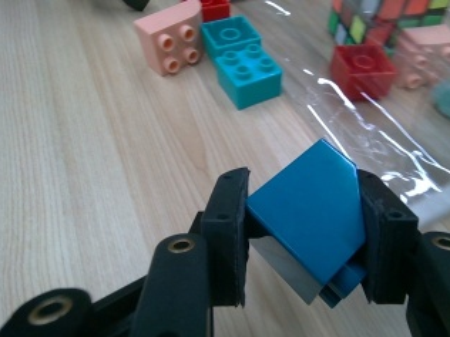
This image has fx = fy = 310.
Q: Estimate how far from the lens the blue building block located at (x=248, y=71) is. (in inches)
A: 7.2 in
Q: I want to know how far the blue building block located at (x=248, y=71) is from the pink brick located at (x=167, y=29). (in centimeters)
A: 5.8 cm
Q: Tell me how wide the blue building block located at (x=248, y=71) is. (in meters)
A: 0.037 m
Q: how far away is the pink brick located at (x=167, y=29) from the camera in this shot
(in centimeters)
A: 18.9 cm
